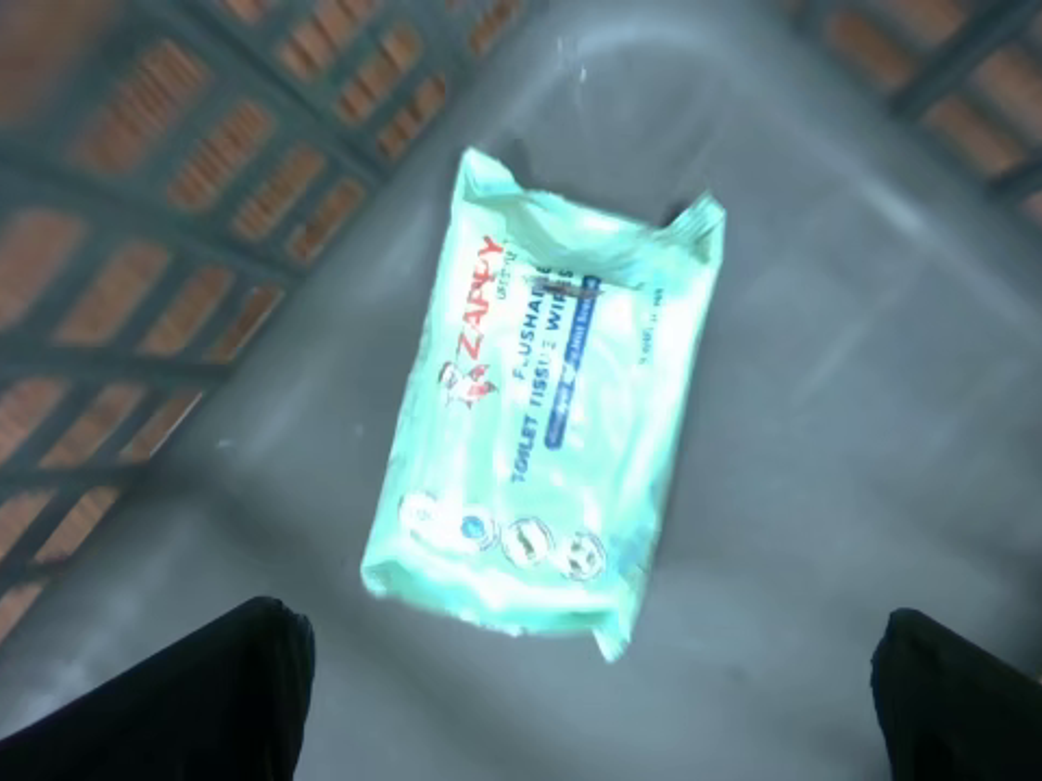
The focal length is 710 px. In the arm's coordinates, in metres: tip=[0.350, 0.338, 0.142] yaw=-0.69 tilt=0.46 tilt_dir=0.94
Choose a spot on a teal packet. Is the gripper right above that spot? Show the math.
Teal packet: at (543, 408)
Where the gripper would land: (594, 514)
Offset right in the picture ≈ -0.014 m
Offset up in the picture ≈ 0.030 m
Picture right, in the arm's axes = (cos(yaw), sin(yaw)) = (cos(-0.69), sin(-0.69)) = (0.771, -0.637)
Picture up, in the arm's axes = (-sin(yaw), cos(yaw)) = (0.637, 0.771)
Move = offset right × picture right + offset up × picture up = -0.014 × (0.771, -0.637) + 0.030 × (0.637, 0.771) = (0.008, 0.032) m
New position = tip + move = (0.350, 0.338) + (0.008, 0.032) = (0.358, 0.370) m
Length of the move = √(0.008² + 0.032²) = 0.033 m
Lined up (within 0.02 m)? 0.033 ≥ 0.02, so no
